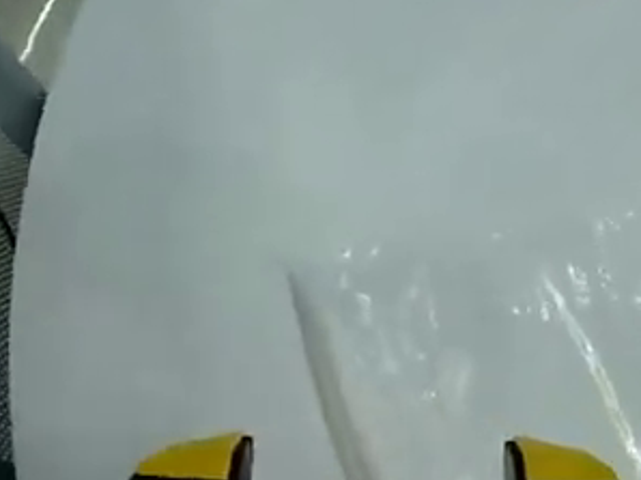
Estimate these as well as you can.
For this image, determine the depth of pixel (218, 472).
88 mm

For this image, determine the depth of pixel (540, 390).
197 mm

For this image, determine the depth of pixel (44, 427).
155 mm

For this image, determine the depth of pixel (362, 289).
219 mm

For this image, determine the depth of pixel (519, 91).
356 mm

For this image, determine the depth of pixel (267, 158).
262 mm

